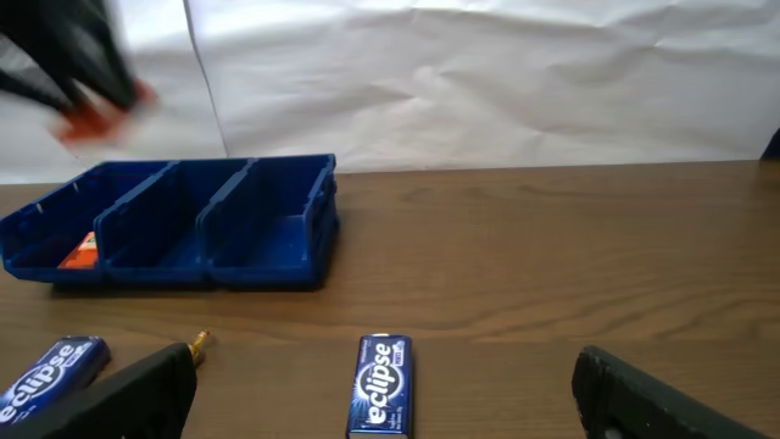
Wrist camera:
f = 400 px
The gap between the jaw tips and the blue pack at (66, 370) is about 30.7 cm.
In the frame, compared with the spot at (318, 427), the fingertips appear higher.
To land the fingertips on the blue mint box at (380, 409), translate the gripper 0.6 cm to the left, 14.3 cm down and 8.8 cm forward.
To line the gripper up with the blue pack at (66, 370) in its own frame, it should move 23.4 cm to the left and 15.5 cm down.
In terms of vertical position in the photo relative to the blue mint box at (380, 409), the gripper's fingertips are further up.
